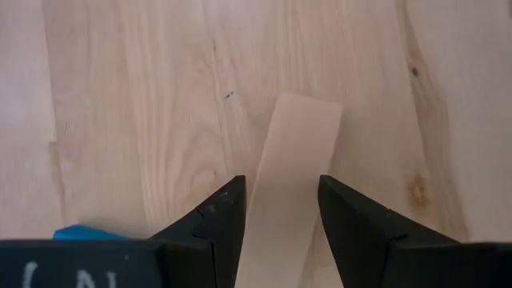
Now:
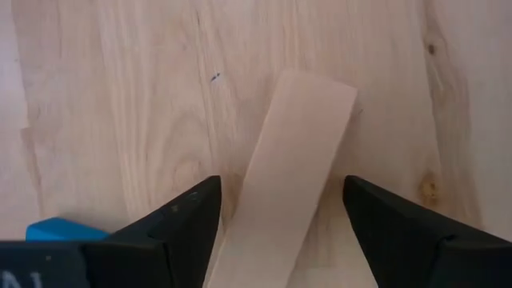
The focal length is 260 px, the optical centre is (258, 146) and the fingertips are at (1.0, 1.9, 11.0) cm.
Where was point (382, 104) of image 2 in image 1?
[372, 119]
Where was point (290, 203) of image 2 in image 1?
[295, 204]
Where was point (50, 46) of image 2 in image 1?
[79, 72]
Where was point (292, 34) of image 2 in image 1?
[295, 62]
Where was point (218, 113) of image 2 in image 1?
[231, 126]
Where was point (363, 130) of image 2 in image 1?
[355, 140]
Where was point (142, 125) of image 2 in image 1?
[162, 139]
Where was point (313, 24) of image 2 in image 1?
[312, 55]
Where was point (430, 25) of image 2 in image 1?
[413, 52]
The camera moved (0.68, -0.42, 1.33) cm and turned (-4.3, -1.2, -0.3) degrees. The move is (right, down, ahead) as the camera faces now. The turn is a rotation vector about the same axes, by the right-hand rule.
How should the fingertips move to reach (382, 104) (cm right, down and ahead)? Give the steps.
Match in image 1: (372, 119)
Lens distortion: small
Corrected for the turn = (372, 119) rotated by (4.3, 1.2, 0.3) degrees = (380, 99)
Disparity in y = 99 − 104 = -5 px, too small to triangulate
Depth ≈ 9.6 cm
Right of the camera = (x − centre x) × depth ÷ focal length = (382 − 258) × 9.6 ÷ 260 = 4.6 cm
Down from the camera = (y − centre y) × depth ÷ focal length = (104 − 146) × 9.6 ÷ 260 = -1.6 cm
Offset = (right, down, depth) − fingertips = (4.6, -1.6, 9.6) − (1.0, 1.9, 11.0) = (3.6, -3.5, -1.4) cm
If I closed now, would that point be between the fingertips? no
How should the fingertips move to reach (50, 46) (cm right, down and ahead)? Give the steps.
Match in image 1: (79, 72)
Lens distortion: small
Corrected for the turn = (79, 72) rotated by (4.3, 1.2, 0.3) degrees = (83, 51)
Disparity in x = 83 − 50 = 33 px
Pixels from centre = 83 − 258 = -175 px
Depth = (focal length × move right − pixels from centre × move ahead) ÷ disparity = (260 × 0.68 − (-175) × 1.33) ÷ 33 = (176.8 − (-232.75)) ÷ 33 = 409.55 ÷ 33 = 12.4 cm
Right of the camera ≈ -10.1 cm
Down from the camera ≈ -4.8 cm
Offset = (right, down, depth) − fingertips = (-10.1, -4.8, 12.4) − (1.0, 1.9, 11.0) = (-11.1, -6.7, 1.4) cm
If I closed now, would that point be between the fingertips? no
